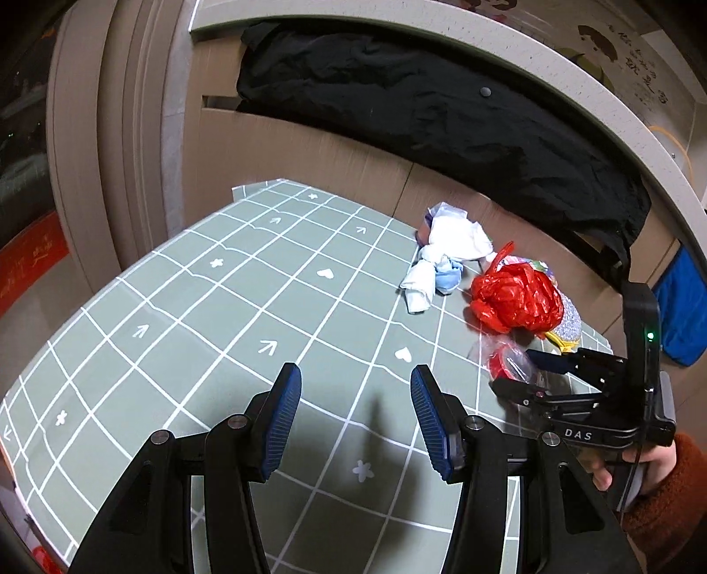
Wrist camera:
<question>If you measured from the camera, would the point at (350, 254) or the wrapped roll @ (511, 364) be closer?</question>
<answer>wrapped roll @ (511, 364)</answer>
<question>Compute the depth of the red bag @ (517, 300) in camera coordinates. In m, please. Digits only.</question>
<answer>0.231</answer>
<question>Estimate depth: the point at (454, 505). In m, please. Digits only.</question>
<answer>0.129</answer>
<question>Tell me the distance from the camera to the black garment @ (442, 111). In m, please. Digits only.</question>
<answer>0.262</answer>
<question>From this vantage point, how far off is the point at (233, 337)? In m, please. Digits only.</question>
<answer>0.180</answer>
